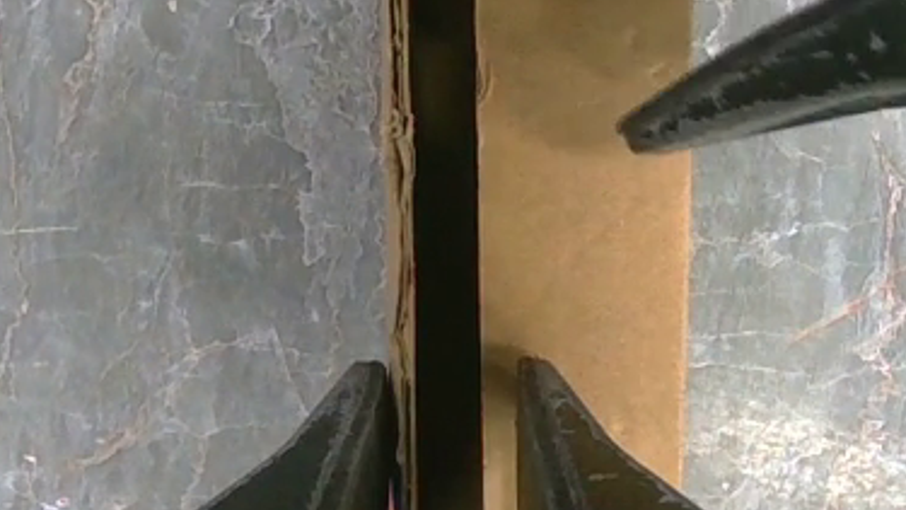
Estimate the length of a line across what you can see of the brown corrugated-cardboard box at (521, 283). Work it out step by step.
Real size: about 4.0 cm
Opposite edges: (391, 285), (683, 282)
Apparent size = sqrt((683 - 391)^2 + (285 - 282)^2) = 292 px
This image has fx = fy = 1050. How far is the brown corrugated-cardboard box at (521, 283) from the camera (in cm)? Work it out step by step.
Depth = focal length * real size / apparent size = 1050 * 4.0 / 292 = 14.4 cm
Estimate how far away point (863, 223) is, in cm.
26.5
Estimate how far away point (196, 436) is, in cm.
29.6
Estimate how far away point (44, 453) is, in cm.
30.3
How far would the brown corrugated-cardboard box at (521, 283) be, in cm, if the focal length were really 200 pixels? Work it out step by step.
Depth = focal length * real size / apparent size = 200 * 4.0 / 292 = 2.7 cm
